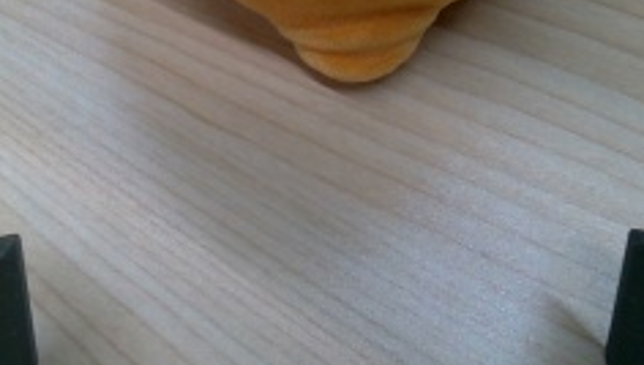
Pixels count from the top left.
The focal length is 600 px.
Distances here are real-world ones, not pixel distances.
Prompt: How far would I have to move to get from point [241, 197] to point [309, 162] in a straight line?
Response: 1.5 centimeters

Prompt: So how far away from us is point [241, 197] in this picture?
Response: 11.0 centimeters

Prompt: What's the camera's distance to point [397, 208]?
Response: 11.2 centimeters

